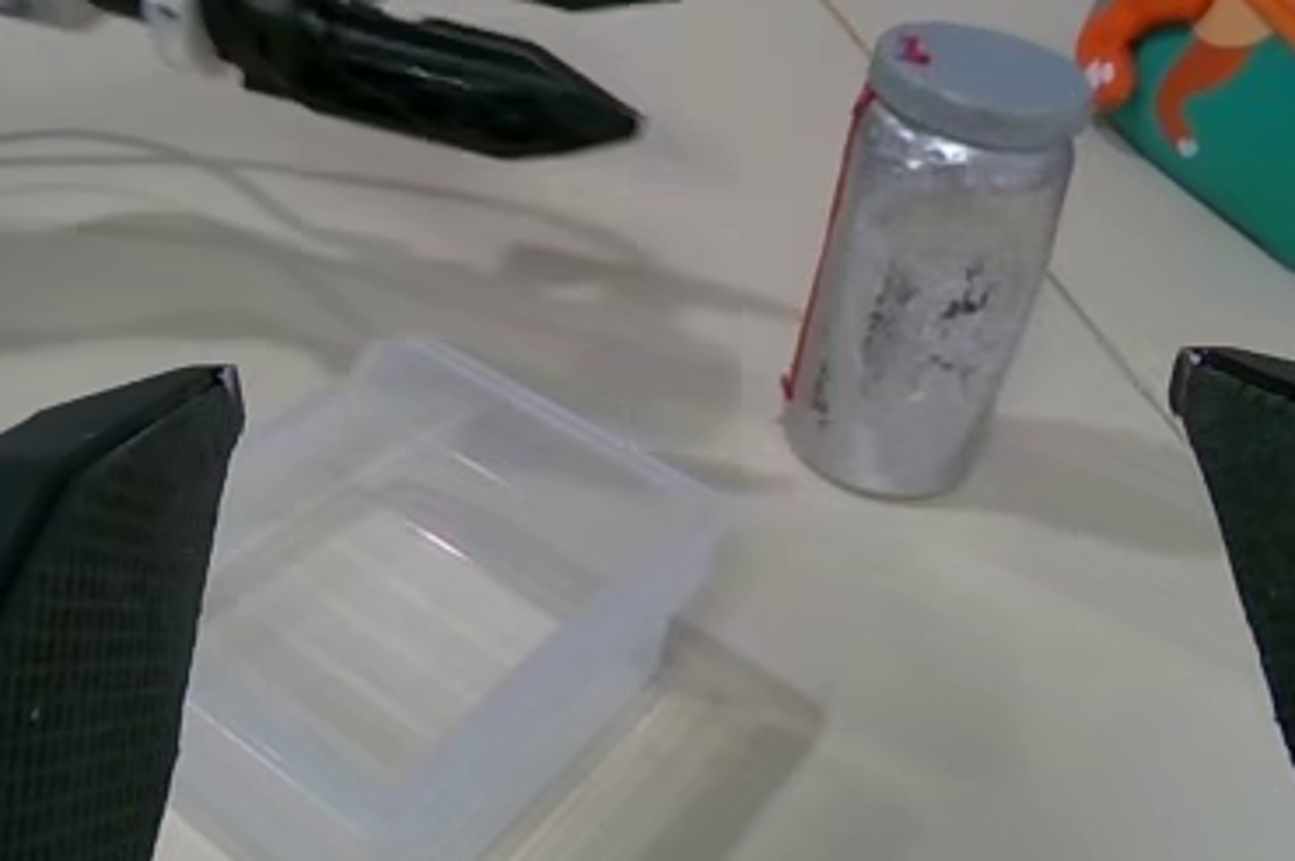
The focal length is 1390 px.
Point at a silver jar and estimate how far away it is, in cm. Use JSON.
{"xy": [967, 117], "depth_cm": 31.2}
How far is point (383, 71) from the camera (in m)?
0.30
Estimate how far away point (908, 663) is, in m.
0.32
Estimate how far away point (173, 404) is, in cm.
8.9
